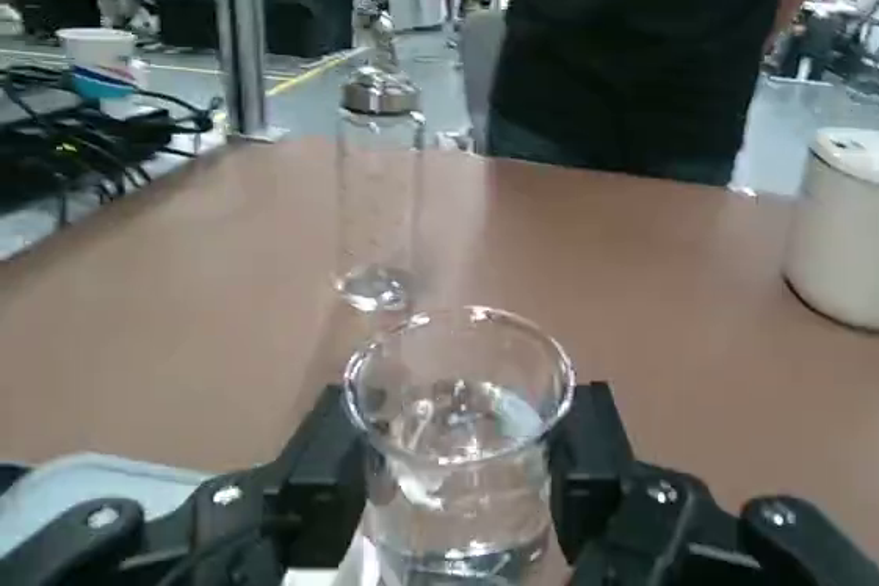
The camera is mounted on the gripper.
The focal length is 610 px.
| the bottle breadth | 5.8 cm |
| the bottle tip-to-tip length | 17.6 cm |
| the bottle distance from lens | 40.4 cm |
